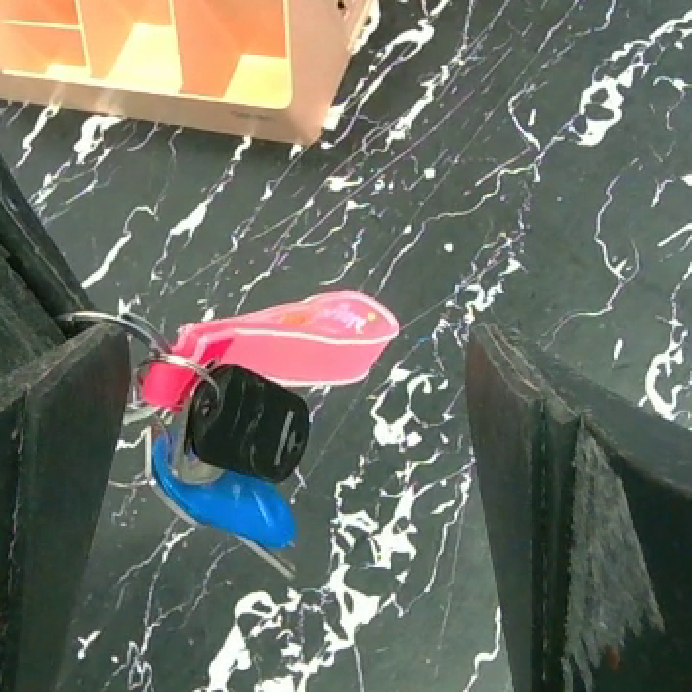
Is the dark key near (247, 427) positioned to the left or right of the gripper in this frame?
left

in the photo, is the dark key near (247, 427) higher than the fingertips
no

